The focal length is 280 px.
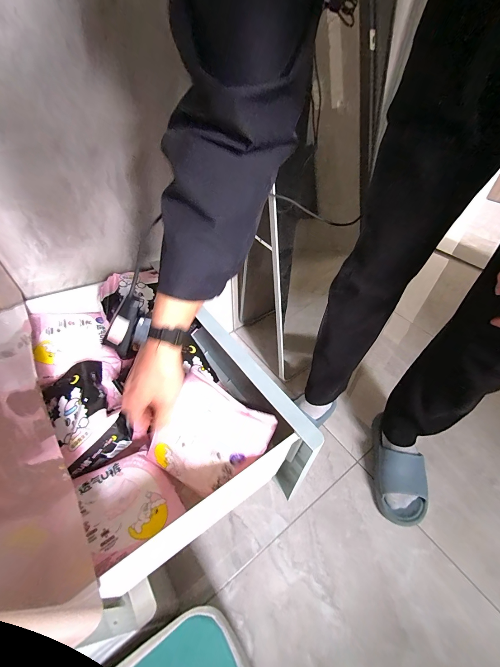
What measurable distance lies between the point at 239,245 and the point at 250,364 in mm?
221

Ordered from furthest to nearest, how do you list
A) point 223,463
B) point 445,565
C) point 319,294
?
point 319,294
point 445,565
point 223,463

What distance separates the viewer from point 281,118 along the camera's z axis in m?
0.285

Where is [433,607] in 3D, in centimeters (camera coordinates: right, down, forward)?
(36.7, 54.9, 56.0)

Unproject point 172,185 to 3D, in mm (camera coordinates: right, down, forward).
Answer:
(-89, -170, 322)

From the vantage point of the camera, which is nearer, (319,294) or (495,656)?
(495,656)

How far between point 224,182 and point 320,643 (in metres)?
0.796

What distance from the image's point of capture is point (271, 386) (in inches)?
18.30

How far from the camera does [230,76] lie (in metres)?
0.262

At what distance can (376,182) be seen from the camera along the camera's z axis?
48.8cm

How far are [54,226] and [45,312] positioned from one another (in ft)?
0.550

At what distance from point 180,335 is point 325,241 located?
139.9cm

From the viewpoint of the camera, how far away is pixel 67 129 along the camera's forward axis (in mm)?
471

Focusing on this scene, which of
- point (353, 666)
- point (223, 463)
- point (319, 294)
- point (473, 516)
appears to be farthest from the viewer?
point (319, 294)

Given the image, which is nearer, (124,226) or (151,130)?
(151,130)

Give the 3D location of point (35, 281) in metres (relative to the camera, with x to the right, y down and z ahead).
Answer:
(-0.434, -0.105, 0.565)

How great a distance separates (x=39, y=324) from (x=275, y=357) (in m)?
0.657

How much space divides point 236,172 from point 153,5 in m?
0.401

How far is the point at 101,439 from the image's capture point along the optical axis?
436 mm

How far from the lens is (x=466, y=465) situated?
0.751 m

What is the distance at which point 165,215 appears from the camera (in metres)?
0.330

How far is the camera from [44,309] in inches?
22.16

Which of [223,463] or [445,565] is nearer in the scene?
[223,463]
